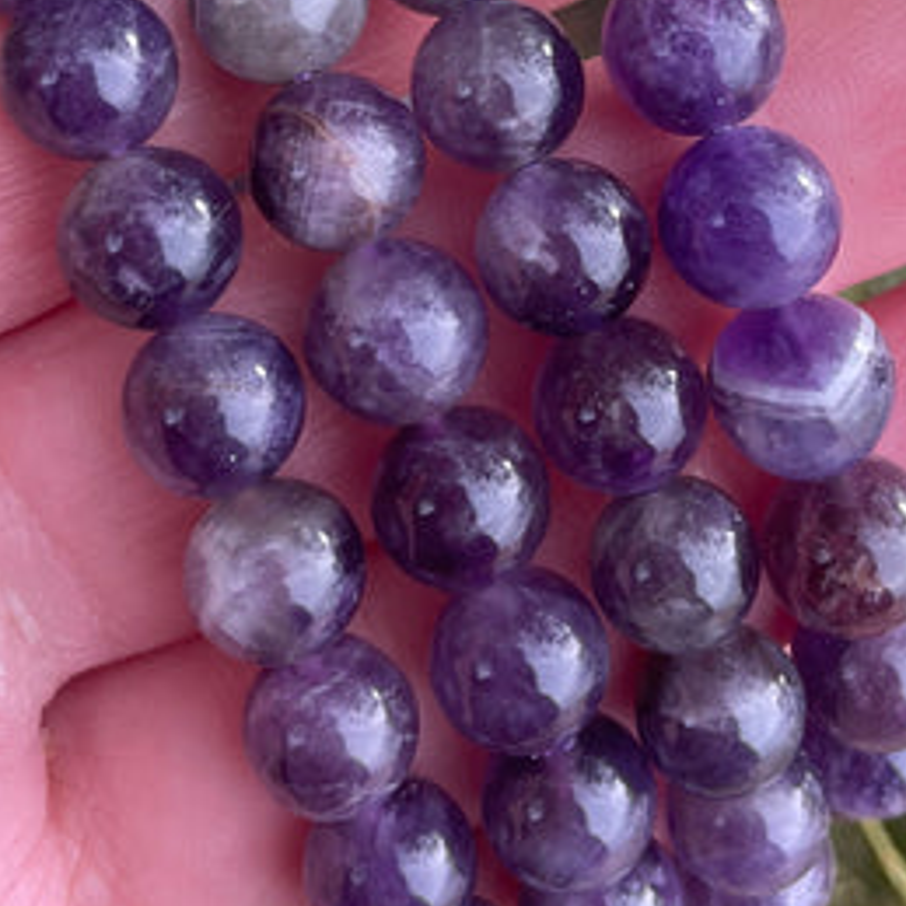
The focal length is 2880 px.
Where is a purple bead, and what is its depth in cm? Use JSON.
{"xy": [274, 571], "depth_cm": 15.4}
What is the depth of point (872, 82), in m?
0.17
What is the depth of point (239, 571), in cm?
15.4
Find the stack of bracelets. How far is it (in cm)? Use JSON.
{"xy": [421, 337], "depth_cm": 15.3}
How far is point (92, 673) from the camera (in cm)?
17.2
